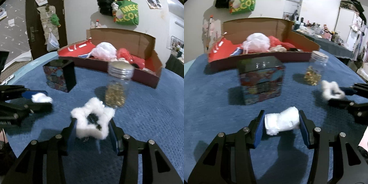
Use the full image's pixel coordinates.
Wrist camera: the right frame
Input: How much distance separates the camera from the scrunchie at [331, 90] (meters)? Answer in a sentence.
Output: The scrunchie at [331, 90] lies at roughly 0.154 meters from the camera.
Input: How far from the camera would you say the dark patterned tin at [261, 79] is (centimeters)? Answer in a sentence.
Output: The dark patterned tin at [261, 79] appears at a camera distance of 12.1 centimeters.
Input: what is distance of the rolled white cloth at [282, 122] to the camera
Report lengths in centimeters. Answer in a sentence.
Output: The camera sees the rolled white cloth at [282, 122] at a depth of 9.8 centimeters.
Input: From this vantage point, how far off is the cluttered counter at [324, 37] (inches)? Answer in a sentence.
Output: The cluttered counter at [324, 37] sits 43.0 inches from the camera.
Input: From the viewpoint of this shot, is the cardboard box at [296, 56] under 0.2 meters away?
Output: no
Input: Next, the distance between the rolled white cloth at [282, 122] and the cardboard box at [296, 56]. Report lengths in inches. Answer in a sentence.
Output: Measured point to point, the rolled white cloth at [282, 122] and the cardboard box at [296, 56] are 8.6 inches apart.
